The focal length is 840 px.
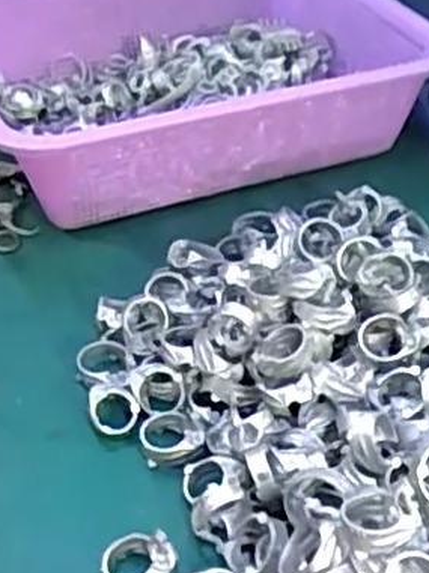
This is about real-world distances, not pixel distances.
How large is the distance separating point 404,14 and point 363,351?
290mm

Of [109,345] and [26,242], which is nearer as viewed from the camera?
[109,345]

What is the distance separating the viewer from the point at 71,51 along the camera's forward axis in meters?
0.644

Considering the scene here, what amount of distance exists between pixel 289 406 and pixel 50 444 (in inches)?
4.61

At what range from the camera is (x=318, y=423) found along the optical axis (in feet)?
1.233

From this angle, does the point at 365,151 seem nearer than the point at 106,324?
No

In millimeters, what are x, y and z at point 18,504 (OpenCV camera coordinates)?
(-89, 99, 378)

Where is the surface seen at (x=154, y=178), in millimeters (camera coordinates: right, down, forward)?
(-37, -66, 524)

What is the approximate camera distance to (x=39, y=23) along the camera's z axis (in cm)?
62.5

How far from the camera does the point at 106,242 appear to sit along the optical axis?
0.514m

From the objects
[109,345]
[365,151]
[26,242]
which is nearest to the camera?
[109,345]

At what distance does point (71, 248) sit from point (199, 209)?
0.290ft

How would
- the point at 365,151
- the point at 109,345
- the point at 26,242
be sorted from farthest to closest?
the point at 365,151, the point at 26,242, the point at 109,345

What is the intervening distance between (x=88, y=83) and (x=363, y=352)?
33.2 cm

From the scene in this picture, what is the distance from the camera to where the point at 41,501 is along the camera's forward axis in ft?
1.243

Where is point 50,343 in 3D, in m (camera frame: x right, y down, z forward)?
(-0.086, 0.030, 0.442)

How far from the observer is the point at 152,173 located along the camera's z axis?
1.726 feet

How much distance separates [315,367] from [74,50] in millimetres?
383

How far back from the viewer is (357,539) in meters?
0.291

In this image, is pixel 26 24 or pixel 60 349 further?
pixel 26 24

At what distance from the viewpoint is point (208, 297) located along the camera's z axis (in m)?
0.447

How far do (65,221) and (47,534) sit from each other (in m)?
0.207

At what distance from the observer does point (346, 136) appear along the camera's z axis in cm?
55.6
